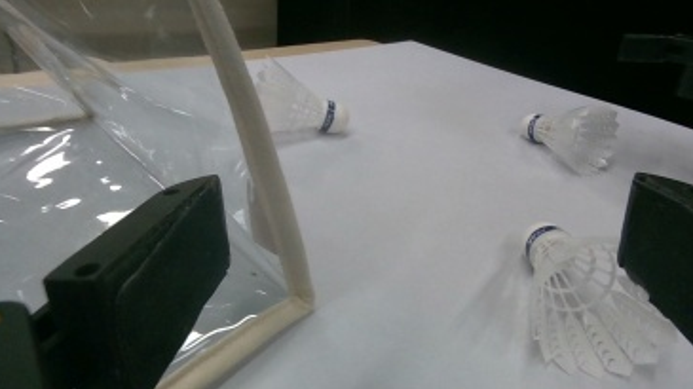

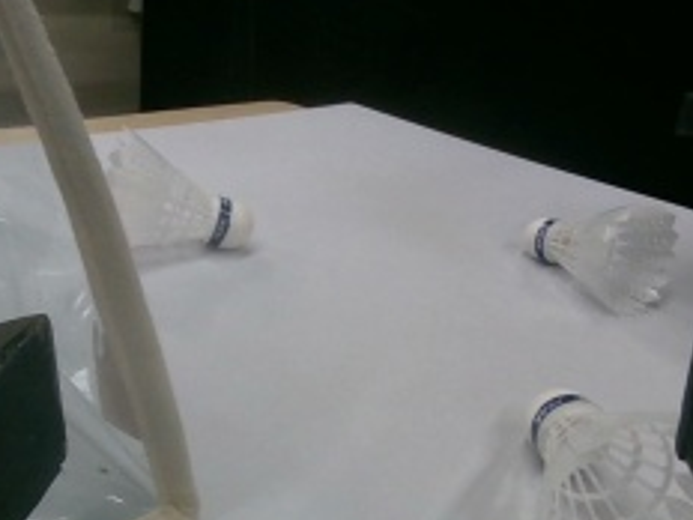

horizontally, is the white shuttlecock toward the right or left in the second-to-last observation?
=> right
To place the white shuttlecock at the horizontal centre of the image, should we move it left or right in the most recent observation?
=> left
